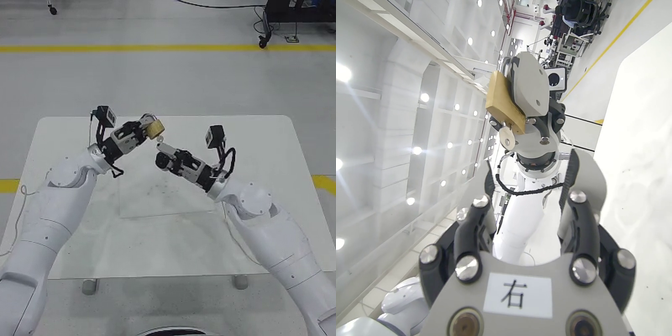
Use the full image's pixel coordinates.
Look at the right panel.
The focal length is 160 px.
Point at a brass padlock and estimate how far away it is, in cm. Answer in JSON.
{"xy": [503, 101], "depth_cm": 11.7}
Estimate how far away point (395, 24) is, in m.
2.332
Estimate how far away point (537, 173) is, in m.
0.259
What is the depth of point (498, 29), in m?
5.321
